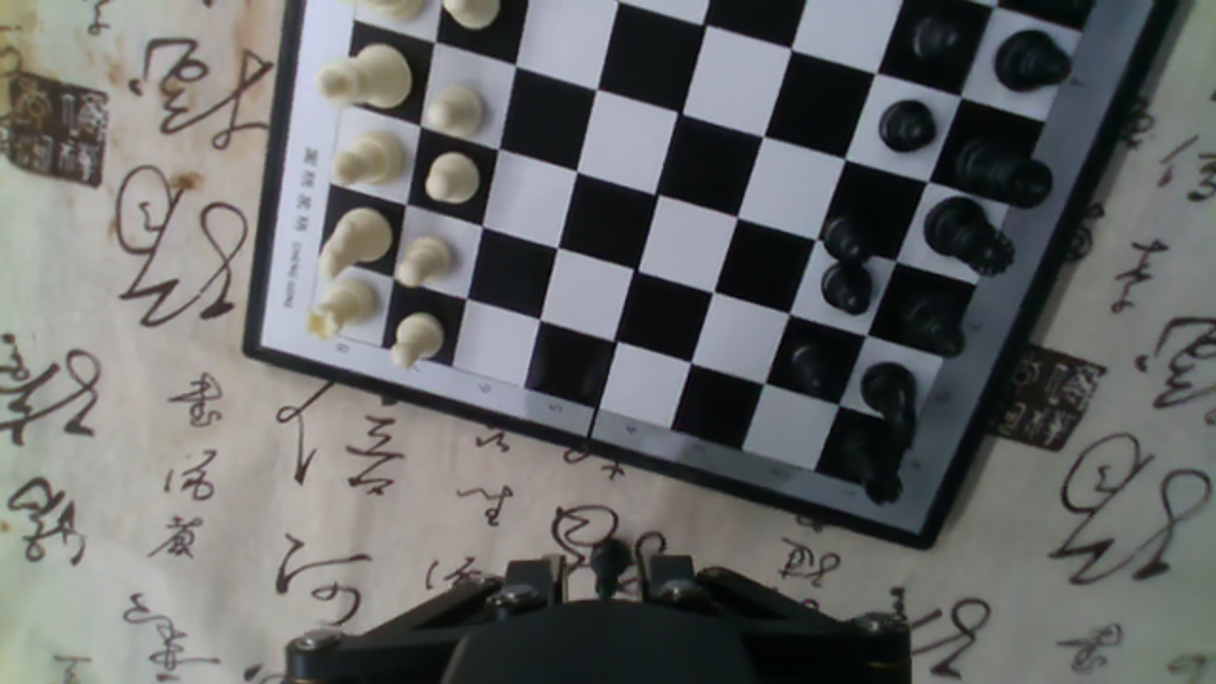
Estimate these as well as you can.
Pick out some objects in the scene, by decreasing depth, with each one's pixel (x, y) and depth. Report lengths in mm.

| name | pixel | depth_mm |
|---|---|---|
| white chess piece | [418, 337] | 247 |
| white chess piece | [344, 301] | 243 |
| black and white chessboard | [679, 238] | 240 |
| white chess piece | [426, 259] | 238 |
| white chess piece | [361, 234] | 236 |
| black chess piece | [890, 388] | 234 |
| white chess piece | [375, 156] | 229 |
| white chess piece | [451, 177] | 229 |
| black chess piece | [846, 287] | 226 |
| black chess piece | [844, 238] | 225 |
| black chess piece | [930, 322] | 224 |
| white chess piece | [456, 111] | 219 |
| white chess piece | [379, 75] | 219 |
| black chess piece | [958, 227] | 216 |
| black chess piece | [985, 168] | 213 |
| black chess piece | [907, 126] | 213 |
| black chess piece | [933, 38] | 207 |
| black chess piece | [1028, 61] | 202 |

